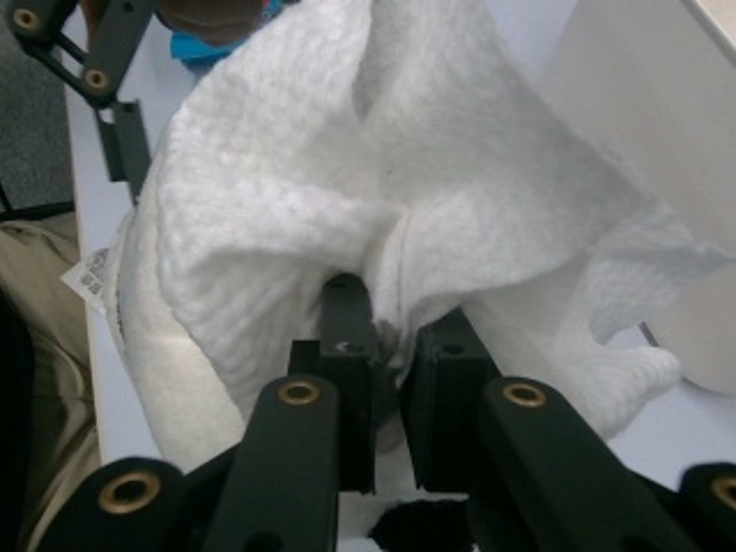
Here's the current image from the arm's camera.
I want to know how far the crumpled white wipe at [350, 194] is from the camera. Tell me briefly. Answer: 3.6 in or so.
Need depth of the spot at [647, 261] from the camera. Tell me briefly. Answer: Its depth is about 4.0 in.
How do the spot at [592, 40] and the spot at [718, 116] compare, which is closer to the camera? Tell me briefly. Answer: Looks like the spot at [718, 116].
I want to know how far the crumpled white wipe at [350, 194] is from the spot at [251, 445]. Tell me briefly. Answer: It comes to 2.0 in.
what is distance of the spot at [608, 302] to the camera
Tell me briefly. Answer: 4.2 in.
